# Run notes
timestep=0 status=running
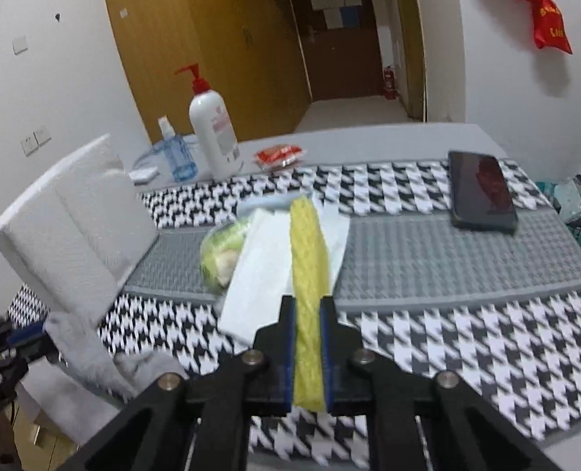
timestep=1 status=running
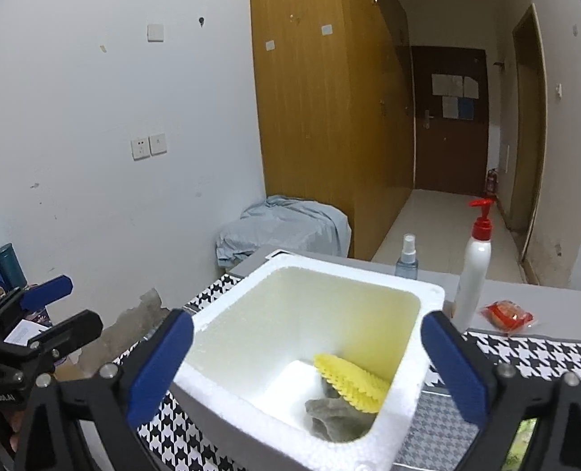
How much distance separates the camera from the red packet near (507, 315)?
I'd estimate 317 mm.
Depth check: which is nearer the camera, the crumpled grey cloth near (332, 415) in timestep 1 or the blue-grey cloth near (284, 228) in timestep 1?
That would be the crumpled grey cloth.
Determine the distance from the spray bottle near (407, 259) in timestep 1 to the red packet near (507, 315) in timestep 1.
200 mm
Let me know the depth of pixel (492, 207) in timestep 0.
Looks like 233 mm.
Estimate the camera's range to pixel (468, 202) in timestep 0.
251 mm, roughly.
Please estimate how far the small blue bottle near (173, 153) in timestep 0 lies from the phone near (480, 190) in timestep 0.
It comes to 491 mm.
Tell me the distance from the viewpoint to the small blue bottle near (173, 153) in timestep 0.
Depth: 461 mm.
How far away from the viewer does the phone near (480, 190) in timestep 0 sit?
The camera is 260 mm from the phone near (480, 190) in timestep 0.
